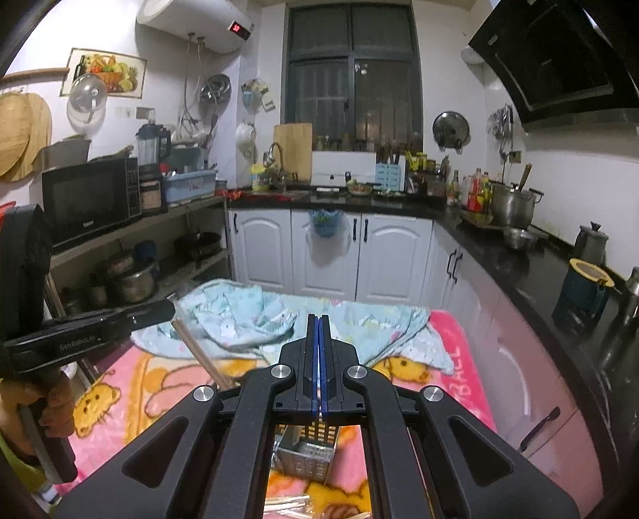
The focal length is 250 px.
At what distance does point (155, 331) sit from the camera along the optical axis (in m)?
0.50

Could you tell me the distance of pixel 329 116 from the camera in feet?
5.88

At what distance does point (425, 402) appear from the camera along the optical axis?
0.06 meters

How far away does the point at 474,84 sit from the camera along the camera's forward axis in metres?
1.24

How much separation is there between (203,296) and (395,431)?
2.379 feet

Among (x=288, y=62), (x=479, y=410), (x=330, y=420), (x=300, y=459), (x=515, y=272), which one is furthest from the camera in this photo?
(x=288, y=62)

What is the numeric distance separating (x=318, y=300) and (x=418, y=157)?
4.599ft

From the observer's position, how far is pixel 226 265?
158.7cm

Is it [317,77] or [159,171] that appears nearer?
[159,171]

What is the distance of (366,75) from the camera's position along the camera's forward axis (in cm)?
156.0

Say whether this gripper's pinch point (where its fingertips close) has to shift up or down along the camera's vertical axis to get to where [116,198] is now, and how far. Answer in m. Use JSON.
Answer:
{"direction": "up", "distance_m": 0.283}

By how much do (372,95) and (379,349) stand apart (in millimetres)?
1929

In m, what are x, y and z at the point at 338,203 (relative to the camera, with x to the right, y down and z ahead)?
(0.119, -0.331, 1.341)

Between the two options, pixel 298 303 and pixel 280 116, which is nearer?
pixel 298 303

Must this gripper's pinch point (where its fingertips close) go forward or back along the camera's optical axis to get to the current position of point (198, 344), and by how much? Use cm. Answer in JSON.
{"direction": "forward", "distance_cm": 6.7}

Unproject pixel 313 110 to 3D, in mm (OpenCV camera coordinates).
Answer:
(-29, -1293, 1810)

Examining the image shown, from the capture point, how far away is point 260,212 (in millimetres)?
1456

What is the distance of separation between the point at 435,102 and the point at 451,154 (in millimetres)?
432

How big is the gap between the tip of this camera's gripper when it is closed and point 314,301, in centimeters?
58.1

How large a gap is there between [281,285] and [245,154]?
107.4cm

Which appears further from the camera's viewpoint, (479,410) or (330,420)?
(479,410)

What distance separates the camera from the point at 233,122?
1539 millimetres

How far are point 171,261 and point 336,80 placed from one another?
6.241ft

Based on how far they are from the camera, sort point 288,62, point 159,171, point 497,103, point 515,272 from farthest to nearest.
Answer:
point 288,62
point 497,103
point 159,171
point 515,272

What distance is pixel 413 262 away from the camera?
1348 millimetres

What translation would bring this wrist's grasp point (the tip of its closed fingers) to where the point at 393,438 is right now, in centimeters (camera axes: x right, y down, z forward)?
(1.8, 0.9, -8.1)

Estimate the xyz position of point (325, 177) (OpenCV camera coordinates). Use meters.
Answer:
(0.063, -0.661, 1.834)
